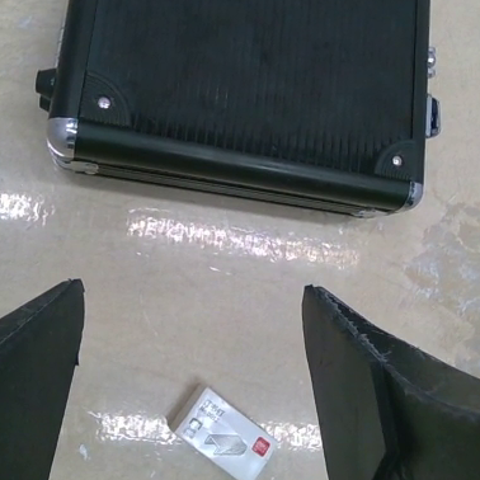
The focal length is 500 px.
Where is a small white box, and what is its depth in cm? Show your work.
Location: (210, 424)
Opposite edges: (185, 406), (264, 465)
Span in pixels = sqrt((264 - 185)^2 + (465 - 406)^2) = 99 px
Actual span: about 5.5 cm
Depth = focal length * actual span / span in pixels = 500 * 5.5 / 99 = 27.8 cm
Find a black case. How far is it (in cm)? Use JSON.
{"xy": [244, 50], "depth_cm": 25.6}
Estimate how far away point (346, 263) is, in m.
0.32
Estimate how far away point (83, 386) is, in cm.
27.3
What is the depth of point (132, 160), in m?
0.24
